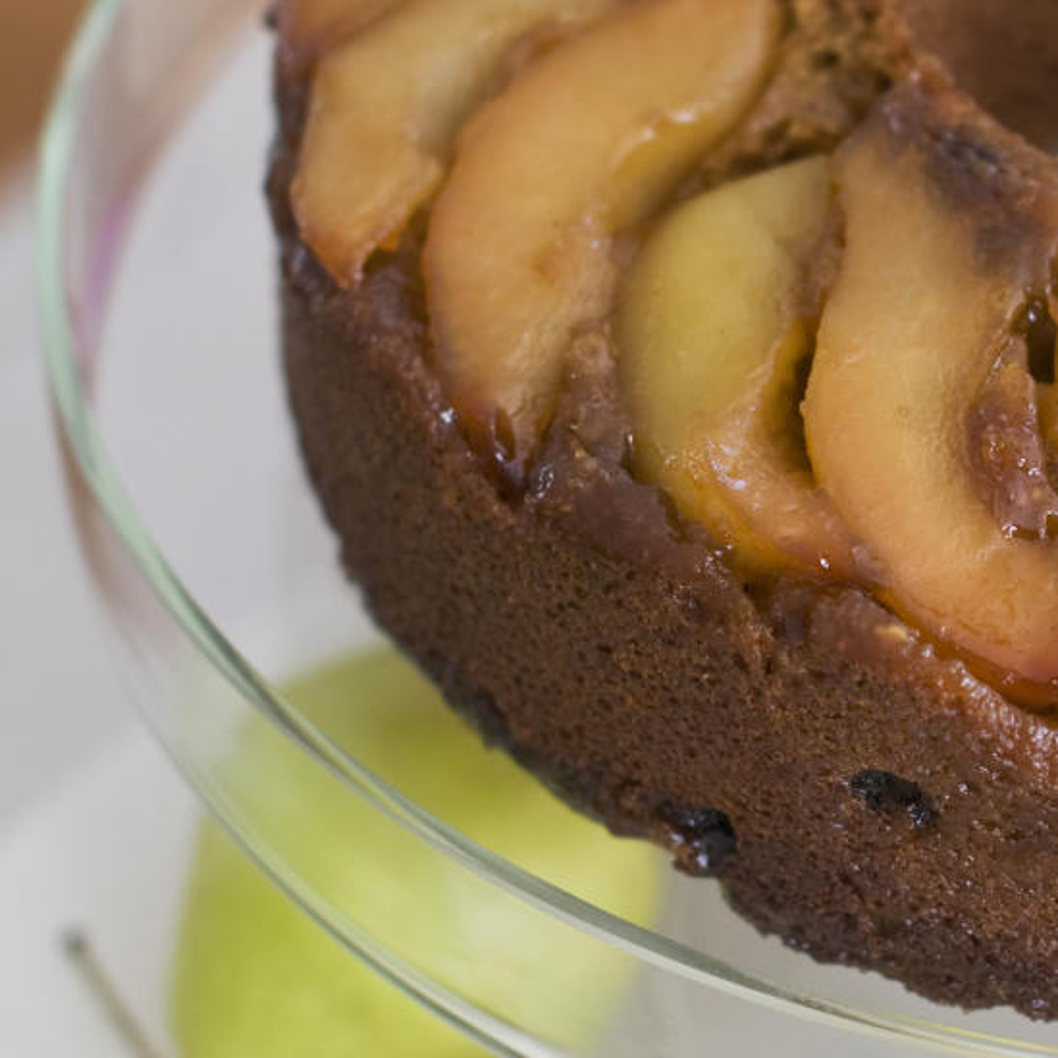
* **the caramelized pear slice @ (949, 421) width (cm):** 2.3
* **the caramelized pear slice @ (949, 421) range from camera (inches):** 18.6
